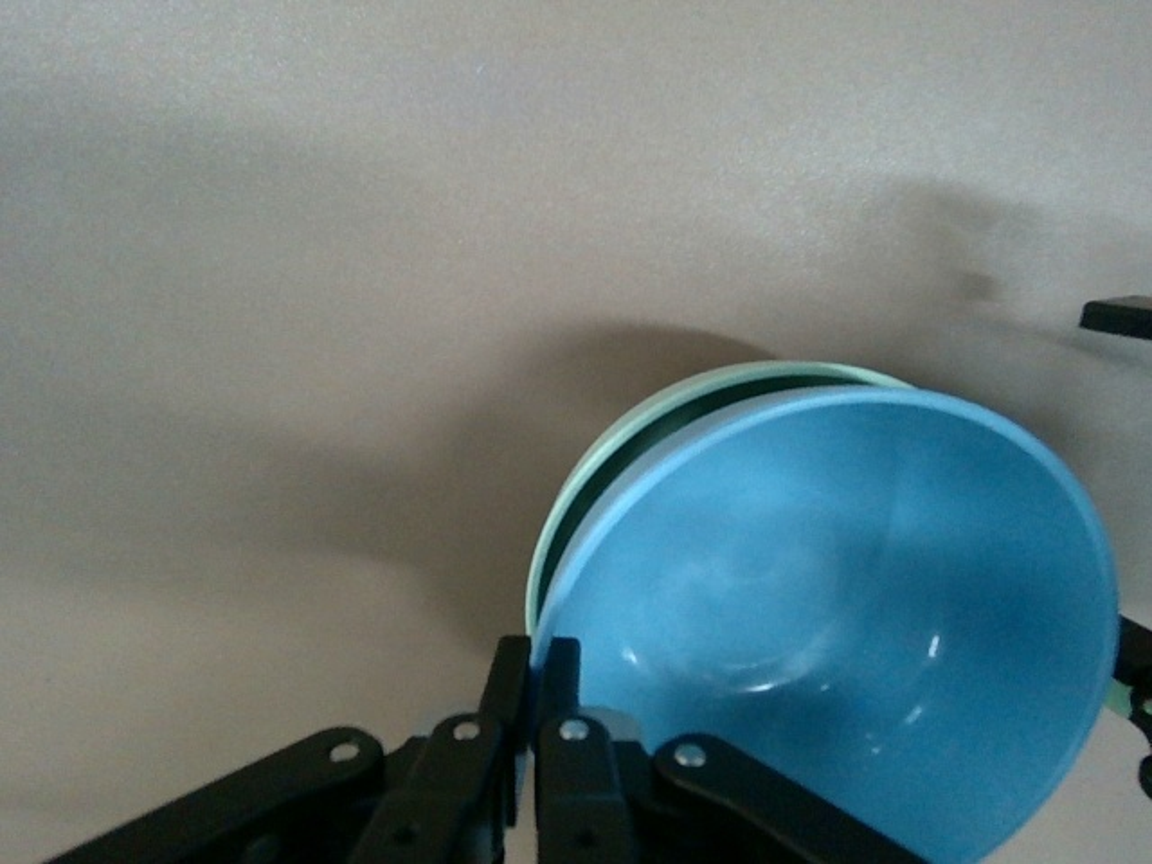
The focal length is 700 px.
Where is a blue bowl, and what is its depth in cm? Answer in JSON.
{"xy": [854, 584], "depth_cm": 20.3}
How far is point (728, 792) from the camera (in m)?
0.10
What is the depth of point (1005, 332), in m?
0.22
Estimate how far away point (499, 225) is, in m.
0.20
